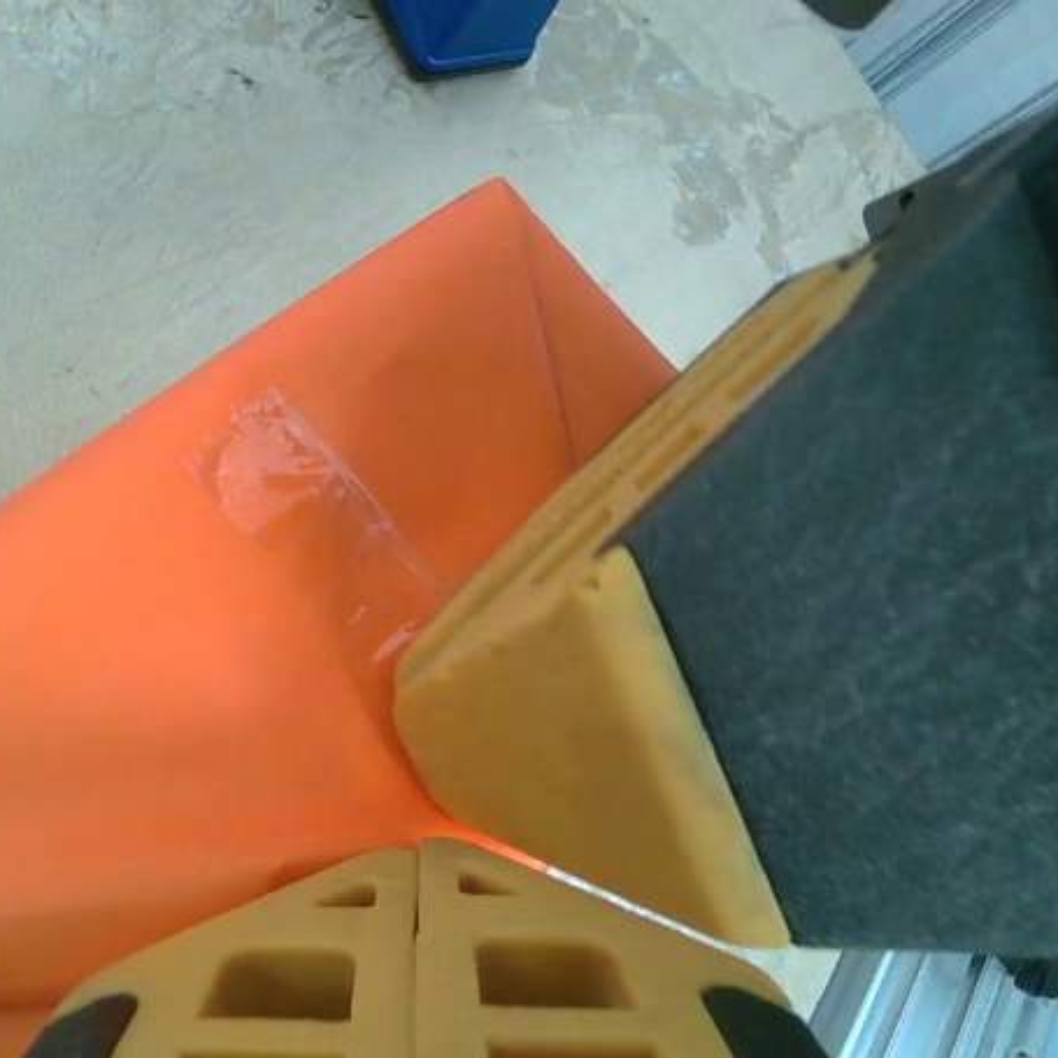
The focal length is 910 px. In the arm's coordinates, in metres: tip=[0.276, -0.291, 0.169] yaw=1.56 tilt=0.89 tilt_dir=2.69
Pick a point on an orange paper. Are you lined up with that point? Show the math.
Orange paper: at (68, 698)
Spot straight below the gripper: (119, 867)
Error right in the image ≈ -0.036 m
Error up in the image ≈ 0.016 m
Image right, in the arm's axes = (cos(yaw), sin(yaw)) = (cos(1.56), sin(1.56)) = (0.011, 1.000)
Image up, in the arm's axes = (-sin(yaw), cos(yaw)) = (-1.000, 0.011)
Move = error right · image right + error up · image up = -0.036 · (0.011, 1.000) + 0.016 · (-1.000, 0.011) = (-0.016, -0.036) m
New position = tip + move = (0.276, -0.291) + (-0.016, -0.036) = (0.260, -0.327) m
Length of the move = √((-0.016)² + (-0.036)²) = 0.039 m
Lined up (within 0.02 m)? 0.039 ≥ 0.02, so no
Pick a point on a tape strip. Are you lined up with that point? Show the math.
Tape strip: at (301, 482)
Spot straight below the gripper: (119, 867)
Error right in the image ≈ -0.015 m, after correcting for the viewing angle (in raw pixels, the point is right of the landing spot)
Error up in the image ≈ 0.040 m
Image right, in the arm's axes = (cos(yaw), sin(yaw)) = (cos(1.56), sin(1.56)) = (0.011, 1.000)
Image up, in the arm's axes = (-sin(yaw), cos(yaw)) = (-1.000, 0.011)
Move = error right · image right + error up · image up = -0.015 · (0.011, 1.000) + 0.040 · (-1.000, 0.011) = (-0.040, -0.015) m
New position = tip + move = (0.276, -0.291) + (-0.040, -0.015) = (0.236, -0.306) m
Length of the move = √((-0.040)² + (-0.015)²) = 0.043 m
Lined up (within 0.02 m)? 0.043 ≥ 0.02, so no
